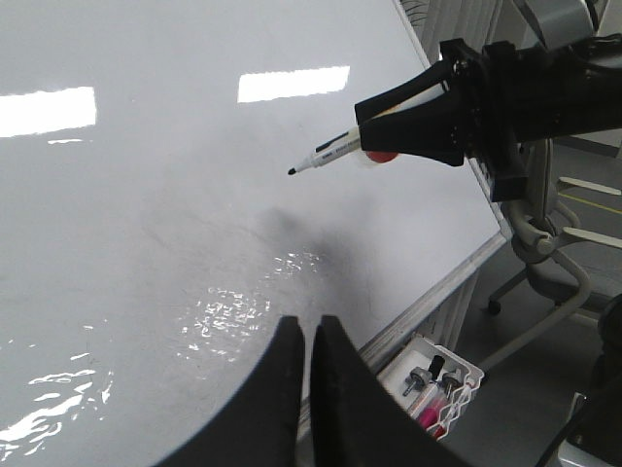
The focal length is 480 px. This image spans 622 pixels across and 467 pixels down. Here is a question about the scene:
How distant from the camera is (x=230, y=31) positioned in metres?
0.429

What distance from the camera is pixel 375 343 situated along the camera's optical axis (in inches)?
16.96

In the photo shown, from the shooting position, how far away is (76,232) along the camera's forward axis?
0.284 m

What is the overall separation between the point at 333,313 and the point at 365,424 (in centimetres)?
34.2

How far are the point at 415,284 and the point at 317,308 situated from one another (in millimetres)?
154

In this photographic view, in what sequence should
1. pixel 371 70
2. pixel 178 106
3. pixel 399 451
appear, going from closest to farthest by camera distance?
pixel 399 451 → pixel 178 106 → pixel 371 70

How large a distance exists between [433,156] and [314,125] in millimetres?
168

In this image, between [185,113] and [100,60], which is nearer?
[100,60]

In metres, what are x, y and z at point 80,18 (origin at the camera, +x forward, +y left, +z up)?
(0.327, 0.156, 0.131)

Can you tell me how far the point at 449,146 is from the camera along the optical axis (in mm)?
329

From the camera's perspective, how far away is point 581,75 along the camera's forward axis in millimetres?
299

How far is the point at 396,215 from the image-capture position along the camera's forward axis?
0.525 metres

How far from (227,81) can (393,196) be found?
0.225 meters

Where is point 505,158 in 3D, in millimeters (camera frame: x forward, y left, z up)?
(295, -119, 34)

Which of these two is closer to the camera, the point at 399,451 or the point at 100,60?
the point at 399,451

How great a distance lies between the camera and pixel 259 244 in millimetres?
375

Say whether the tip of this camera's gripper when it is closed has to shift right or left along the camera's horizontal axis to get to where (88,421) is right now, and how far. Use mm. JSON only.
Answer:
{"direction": "left", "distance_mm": 118}

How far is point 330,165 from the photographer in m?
0.472

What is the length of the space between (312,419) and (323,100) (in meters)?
0.424

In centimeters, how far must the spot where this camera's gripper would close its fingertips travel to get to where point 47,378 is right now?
19.8

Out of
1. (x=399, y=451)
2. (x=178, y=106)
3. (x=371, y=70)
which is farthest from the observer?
(x=371, y=70)

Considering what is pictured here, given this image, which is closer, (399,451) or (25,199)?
(399,451)

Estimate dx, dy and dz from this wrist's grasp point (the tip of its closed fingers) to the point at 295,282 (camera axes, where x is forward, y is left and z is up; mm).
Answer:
(273, 13, -23)

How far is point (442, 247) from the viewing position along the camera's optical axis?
0.574 m

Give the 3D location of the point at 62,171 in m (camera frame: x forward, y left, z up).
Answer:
(0.289, 0.149, 0.025)

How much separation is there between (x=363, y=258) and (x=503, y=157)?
0.638 feet

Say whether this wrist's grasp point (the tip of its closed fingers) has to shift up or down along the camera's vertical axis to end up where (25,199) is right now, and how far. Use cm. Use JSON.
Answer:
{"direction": "up", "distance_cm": 4.1}
